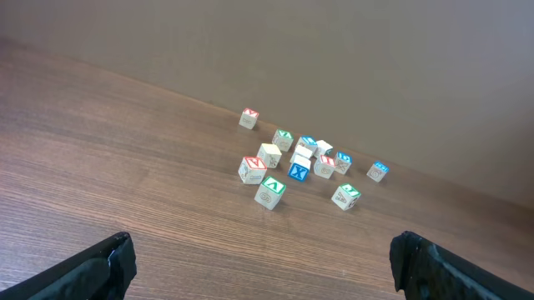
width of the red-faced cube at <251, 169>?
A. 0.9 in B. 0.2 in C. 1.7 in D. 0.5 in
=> C
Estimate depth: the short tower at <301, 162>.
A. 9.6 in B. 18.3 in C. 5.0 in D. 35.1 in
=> B
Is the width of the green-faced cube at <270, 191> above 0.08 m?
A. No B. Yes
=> A
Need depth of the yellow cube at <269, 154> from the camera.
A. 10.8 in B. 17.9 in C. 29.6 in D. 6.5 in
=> B
